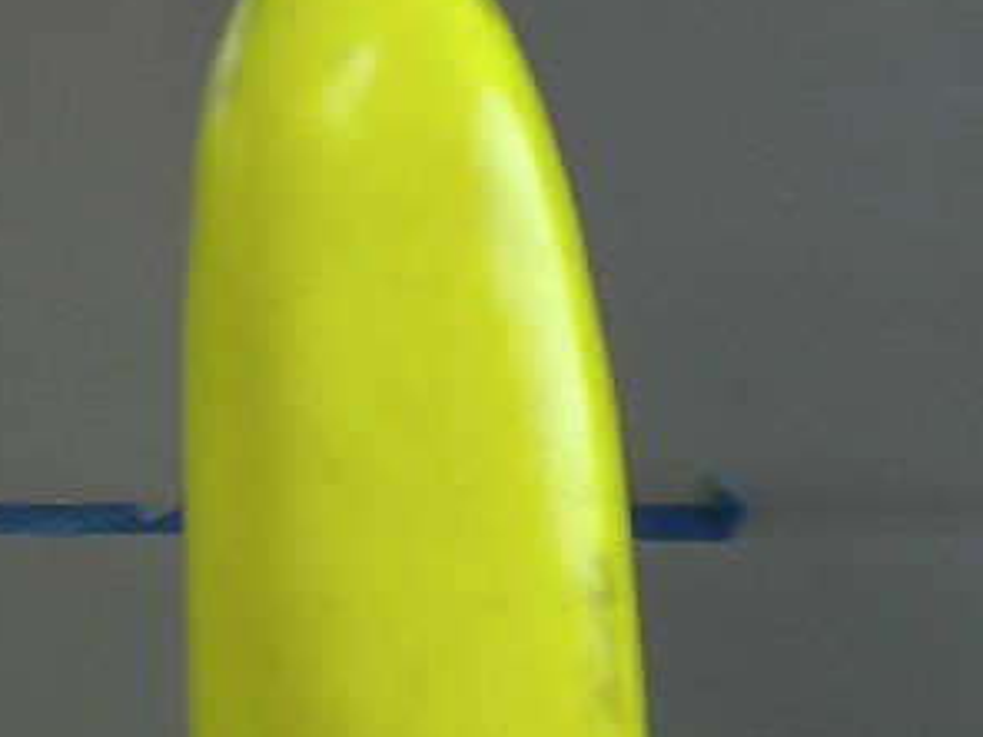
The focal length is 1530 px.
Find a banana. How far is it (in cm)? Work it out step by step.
Location: (410, 552)
Opposite edges: (187, 529), (625, 513)
Span in the image = √((625 - 187)² + (529 - 513)²) = 438 px
Physical span ≈ 3.4 cm
Distance = focal length · physical span / span in the image = 1530 · 3.4 / 438 = 11.9 cm
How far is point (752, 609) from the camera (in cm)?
42.1
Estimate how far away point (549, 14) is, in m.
0.455
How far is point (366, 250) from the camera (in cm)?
11.3
